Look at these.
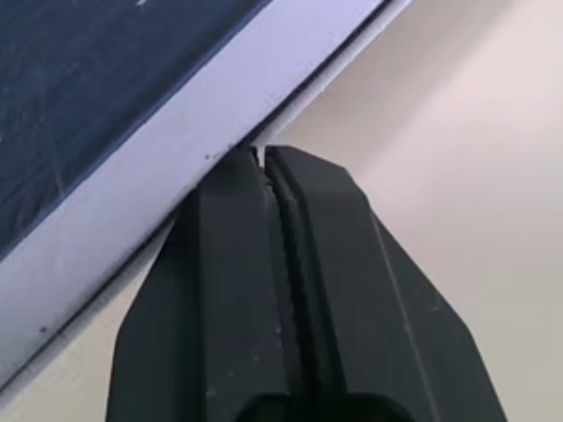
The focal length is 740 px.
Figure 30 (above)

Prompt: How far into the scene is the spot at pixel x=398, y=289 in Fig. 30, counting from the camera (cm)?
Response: roughly 7.4 cm

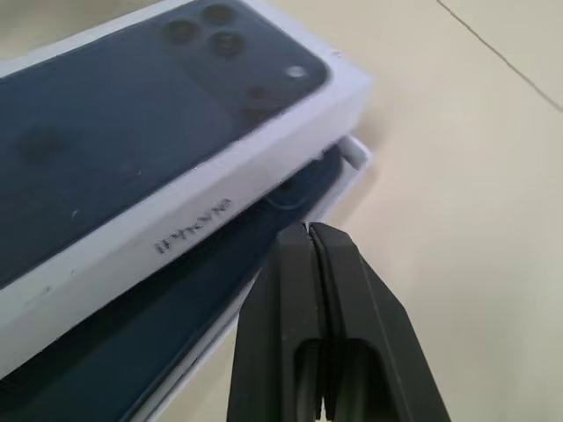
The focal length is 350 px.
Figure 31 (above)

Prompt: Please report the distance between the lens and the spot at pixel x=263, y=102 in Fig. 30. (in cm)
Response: roughly 8.7 cm

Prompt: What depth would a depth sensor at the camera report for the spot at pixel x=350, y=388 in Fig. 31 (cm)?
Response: roughly 6.1 cm

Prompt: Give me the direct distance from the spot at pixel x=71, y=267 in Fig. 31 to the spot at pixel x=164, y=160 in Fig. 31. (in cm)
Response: roughly 3.9 cm

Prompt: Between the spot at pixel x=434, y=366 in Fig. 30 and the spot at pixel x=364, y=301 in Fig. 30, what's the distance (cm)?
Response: roughly 0.8 cm

